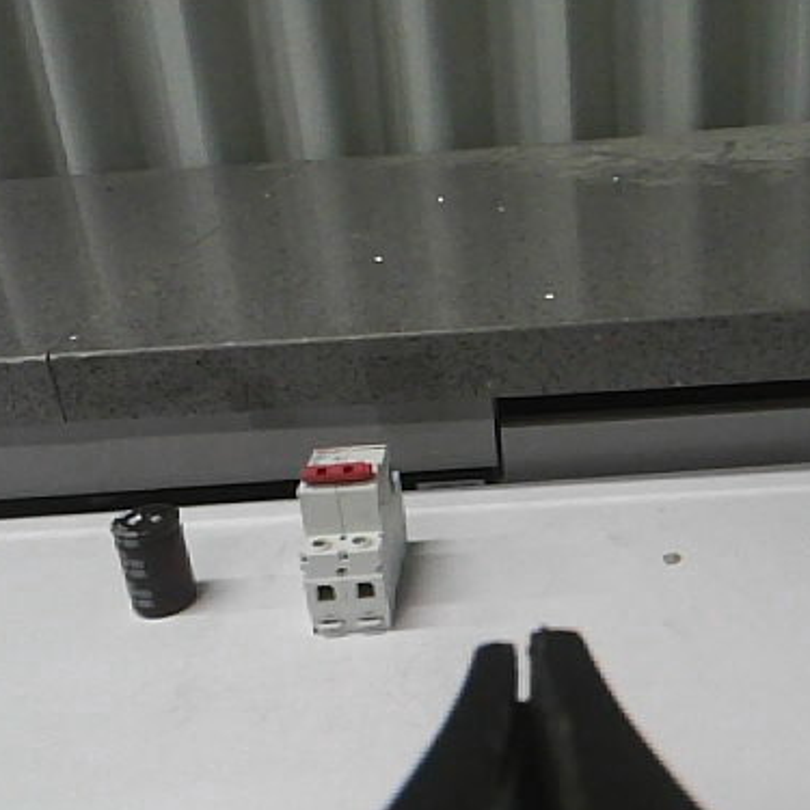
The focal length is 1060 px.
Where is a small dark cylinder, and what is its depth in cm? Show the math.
Position in the image: (147, 534)
Opposite edges: (142, 509), (168, 613)
Size in pixels = √((168 - 142)² + (613 - 509)²) = 107 px
True size ≈ 5.0 cm
Distance = focal length · true size / size in pixels = 1060 · 5.0 / 107 = 49.5 cm
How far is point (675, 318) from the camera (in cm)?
53.9
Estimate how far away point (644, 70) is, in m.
1.000
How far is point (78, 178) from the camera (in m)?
1.026
